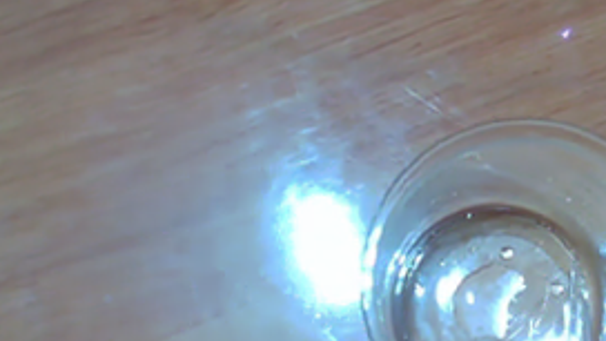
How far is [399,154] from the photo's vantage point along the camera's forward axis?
0.343 m

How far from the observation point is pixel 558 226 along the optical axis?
1.090ft

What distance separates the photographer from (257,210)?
1.134 feet

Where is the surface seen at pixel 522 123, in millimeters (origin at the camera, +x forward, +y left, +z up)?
(335, -73, 16)

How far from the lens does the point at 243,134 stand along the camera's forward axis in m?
0.350

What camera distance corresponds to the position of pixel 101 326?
0.344 metres

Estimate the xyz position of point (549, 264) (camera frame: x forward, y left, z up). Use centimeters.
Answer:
(33.0, -8.2, -3.1)

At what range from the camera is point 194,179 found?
0.349 metres

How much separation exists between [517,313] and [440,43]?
97mm

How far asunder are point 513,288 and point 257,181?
0.309 ft

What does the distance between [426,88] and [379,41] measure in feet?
0.075

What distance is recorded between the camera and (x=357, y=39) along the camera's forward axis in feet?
1.156

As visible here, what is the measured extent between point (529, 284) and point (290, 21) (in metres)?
0.122

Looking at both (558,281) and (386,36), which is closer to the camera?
(558,281)

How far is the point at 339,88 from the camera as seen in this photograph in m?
0.350
